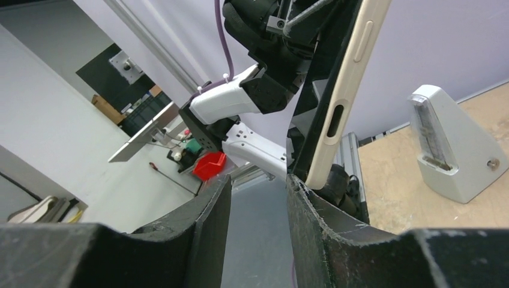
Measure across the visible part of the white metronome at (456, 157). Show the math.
Actual size ~ 17.9 cm
Edges: (411, 112), (486, 188)
Apparent size = sqrt((486 - 411)**2 + (188 - 112)**2) = 107 px
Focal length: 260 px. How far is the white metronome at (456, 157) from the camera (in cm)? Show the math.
Distance = focal length * actual size / apparent size = 260 * 17.9 / 107 = 43.5 cm
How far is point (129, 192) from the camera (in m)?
2.586
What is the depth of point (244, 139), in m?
0.529
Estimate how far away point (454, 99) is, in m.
0.653
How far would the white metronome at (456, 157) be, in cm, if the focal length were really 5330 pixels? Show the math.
Distance = focal length * actual size / apparent size = 5330 * 17.9 / 107 = 891.7 cm
